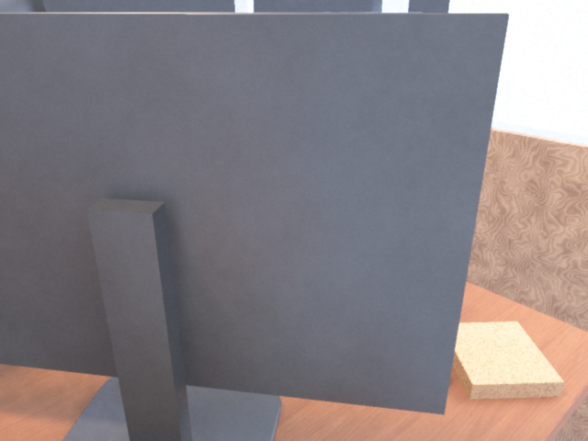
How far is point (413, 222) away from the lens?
0.379 meters

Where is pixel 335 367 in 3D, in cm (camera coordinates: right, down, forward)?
(3.8, 13.4, 44.6)

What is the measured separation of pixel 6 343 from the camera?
0.499m

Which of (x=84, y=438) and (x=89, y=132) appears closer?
(x=89, y=132)

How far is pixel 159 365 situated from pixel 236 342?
72 mm

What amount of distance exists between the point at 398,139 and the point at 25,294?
1.231 feet

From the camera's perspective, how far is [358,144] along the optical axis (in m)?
0.361

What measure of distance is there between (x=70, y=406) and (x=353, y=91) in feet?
1.598

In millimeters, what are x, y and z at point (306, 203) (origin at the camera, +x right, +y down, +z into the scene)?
(10, -13, 386)

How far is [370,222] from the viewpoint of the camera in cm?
38.4

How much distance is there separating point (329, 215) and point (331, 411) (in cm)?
28.6

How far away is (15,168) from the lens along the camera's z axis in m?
0.415

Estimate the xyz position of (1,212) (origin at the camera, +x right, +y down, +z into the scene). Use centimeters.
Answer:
(-26.0, -0.7, 43.5)

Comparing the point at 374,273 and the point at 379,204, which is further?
the point at 374,273

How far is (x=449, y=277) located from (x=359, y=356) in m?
0.111

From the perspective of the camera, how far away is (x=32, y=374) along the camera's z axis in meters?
0.621

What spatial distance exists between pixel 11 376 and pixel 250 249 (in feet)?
1.372

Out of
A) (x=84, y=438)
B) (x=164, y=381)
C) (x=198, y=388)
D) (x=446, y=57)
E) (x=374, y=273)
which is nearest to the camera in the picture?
(x=446, y=57)

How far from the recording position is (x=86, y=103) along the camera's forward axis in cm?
38.1

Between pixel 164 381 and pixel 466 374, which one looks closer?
pixel 164 381

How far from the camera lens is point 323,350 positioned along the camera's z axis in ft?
1.446

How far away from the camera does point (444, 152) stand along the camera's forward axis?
1.160ft

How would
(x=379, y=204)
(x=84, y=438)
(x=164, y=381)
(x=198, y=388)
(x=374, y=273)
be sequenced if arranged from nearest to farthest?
(x=379, y=204) → (x=374, y=273) → (x=164, y=381) → (x=84, y=438) → (x=198, y=388)
